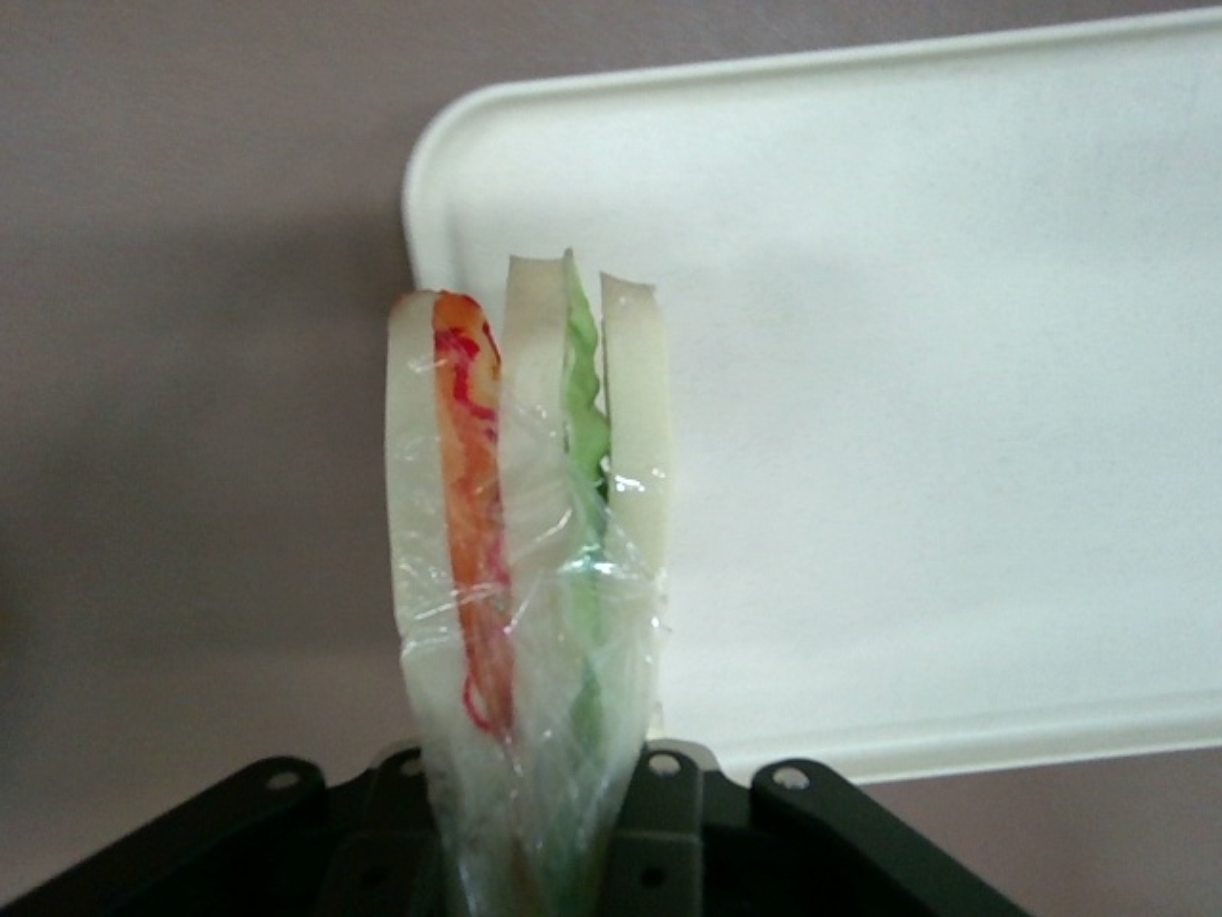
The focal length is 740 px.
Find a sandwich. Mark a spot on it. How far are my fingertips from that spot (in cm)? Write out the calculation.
Where the fingertips would meet: pixel (561, 706), depth ≈ 16.3 cm
Sandwich: pixel (526, 518), depth ≈ 11.9 cm
Ahead = object depth − fingertip depth = 11.9 − 16.3 = -4.4 cm
Right of the fingertips ≈ -0.2 cm
Down from the fingertips ≈ -4.4 cm
Distance = √(ahead² + right² + down²) = √((-4.4)² + (-0.2)² + (-4.4)²) = 6.2 cm
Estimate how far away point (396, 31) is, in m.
0.202
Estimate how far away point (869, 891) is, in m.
0.090
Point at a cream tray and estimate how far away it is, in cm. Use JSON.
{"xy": [917, 383], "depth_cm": 24.8}
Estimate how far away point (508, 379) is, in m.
0.131
